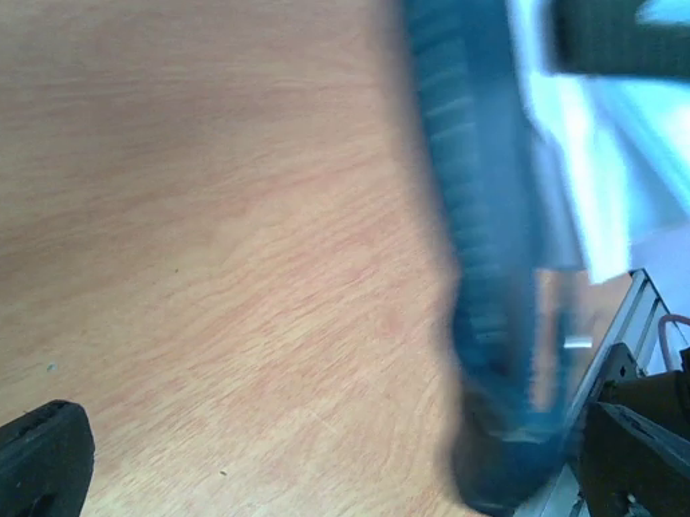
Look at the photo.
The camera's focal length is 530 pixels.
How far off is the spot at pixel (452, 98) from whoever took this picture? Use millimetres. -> roughly 106 millimetres
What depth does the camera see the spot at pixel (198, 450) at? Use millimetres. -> roughly 214 millimetres
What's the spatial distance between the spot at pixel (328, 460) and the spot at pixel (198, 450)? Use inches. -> roughly 2.7 inches
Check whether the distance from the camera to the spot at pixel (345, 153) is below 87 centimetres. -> yep
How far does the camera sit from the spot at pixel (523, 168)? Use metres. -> roughly 0.107 metres
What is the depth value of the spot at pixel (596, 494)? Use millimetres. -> roughly 90 millimetres
